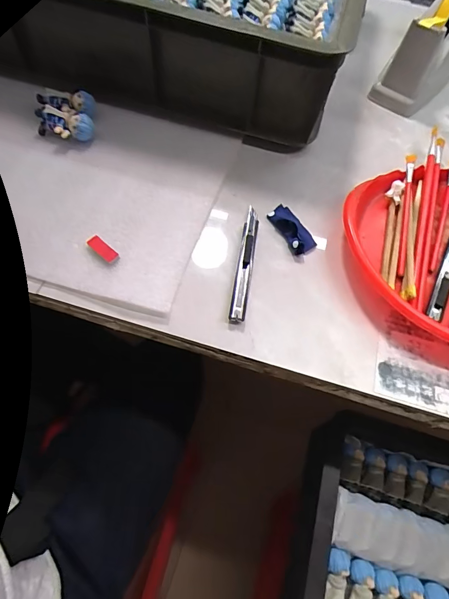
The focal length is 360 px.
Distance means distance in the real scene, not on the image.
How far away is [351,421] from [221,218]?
30.5cm

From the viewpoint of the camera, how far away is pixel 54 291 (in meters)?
0.344

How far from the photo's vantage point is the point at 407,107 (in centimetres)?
50.8

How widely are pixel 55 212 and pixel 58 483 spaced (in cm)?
30.2

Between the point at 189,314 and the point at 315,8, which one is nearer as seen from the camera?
the point at 189,314

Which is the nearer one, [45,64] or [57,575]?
[57,575]

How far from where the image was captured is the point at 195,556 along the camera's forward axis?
0.859 metres

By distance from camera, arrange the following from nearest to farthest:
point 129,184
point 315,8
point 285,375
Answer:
point 285,375
point 129,184
point 315,8

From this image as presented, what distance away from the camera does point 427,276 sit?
375mm

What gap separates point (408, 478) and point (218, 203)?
0.417 m

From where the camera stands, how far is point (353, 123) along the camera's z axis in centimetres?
49.4

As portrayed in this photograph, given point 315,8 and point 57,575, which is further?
point 315,8

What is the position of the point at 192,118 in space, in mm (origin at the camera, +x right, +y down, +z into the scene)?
(-39, -222, 449)

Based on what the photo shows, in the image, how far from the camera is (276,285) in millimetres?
372

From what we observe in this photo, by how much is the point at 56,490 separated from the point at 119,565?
105mm

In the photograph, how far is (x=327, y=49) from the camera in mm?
350

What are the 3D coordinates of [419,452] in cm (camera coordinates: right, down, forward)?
(24.5, 19.2, 45.9)

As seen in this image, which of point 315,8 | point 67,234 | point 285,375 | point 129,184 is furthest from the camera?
point 315,8

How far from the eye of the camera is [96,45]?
45.1 cm

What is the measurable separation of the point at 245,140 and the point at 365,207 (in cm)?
17.1

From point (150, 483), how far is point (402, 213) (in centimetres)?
42.4

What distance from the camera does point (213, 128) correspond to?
1.488ft

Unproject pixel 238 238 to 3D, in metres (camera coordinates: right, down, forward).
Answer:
(0.014, -0.065, 0.388)
